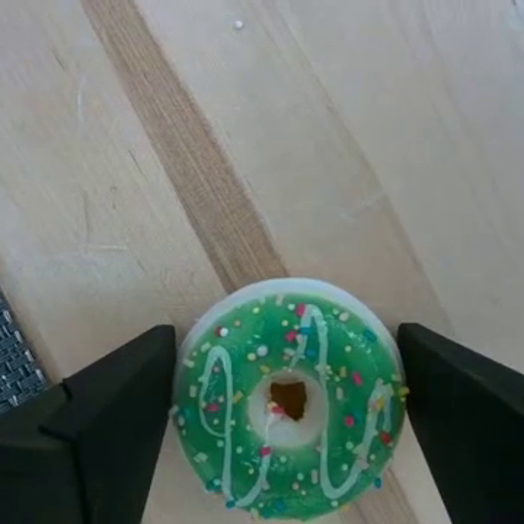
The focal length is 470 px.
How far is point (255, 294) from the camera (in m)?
0.09
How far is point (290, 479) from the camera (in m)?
0.09
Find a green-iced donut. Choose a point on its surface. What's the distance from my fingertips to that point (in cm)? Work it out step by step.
Where the fingertips would meet: at (290, 349), depth: about 11.0 cm
Green-iced donut: at (290, 334), depth: about 8.7 cm
Forward = object depth - fingertip depth = 8.7 - 11.0 = -2.3 cm
Right of the fingertips: about -0.2 cm
Down from the fingertips: about -0.7 cm
Distance = sqrt(forward^2 + right^2 + down^2) = sqrt((-2.3)^2 + (-0.2)^2 + (-0.7)^2) = 2.4 cm
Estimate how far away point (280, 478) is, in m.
0.09
